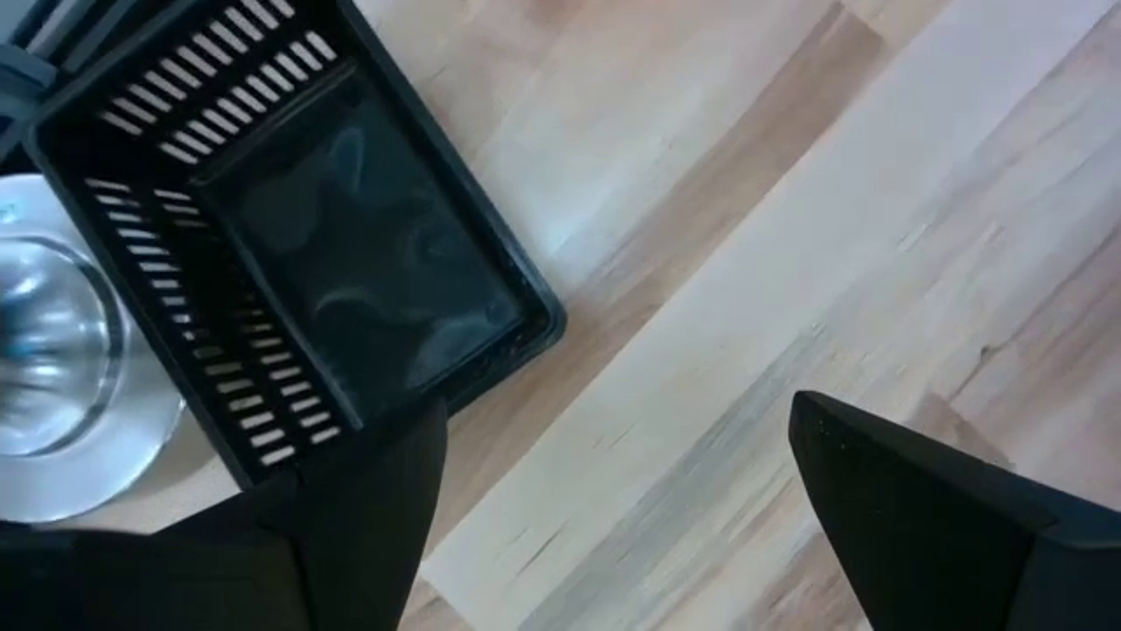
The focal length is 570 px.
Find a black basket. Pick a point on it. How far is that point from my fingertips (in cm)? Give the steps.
Where the fingertips would meet: pixel (618, 421), depth ≈ 11.0 cm
Black basket: pixel (333, 288), depth ≈ 22.5 cm
Ahead = object depth - fingertip depth = 22.5 - 11.0 = 11.5 cm
Right of the fingertips ≈ -10.2 cm
Down from the fingertips ≈ -3.2 cm
Distance = √(ahead² + right² + down²) = √(11.5² + (-10.2)² + (-3.2)²) = 15.7 cm
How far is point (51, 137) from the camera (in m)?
0.179
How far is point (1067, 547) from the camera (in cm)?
5.4
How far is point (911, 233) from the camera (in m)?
0.207
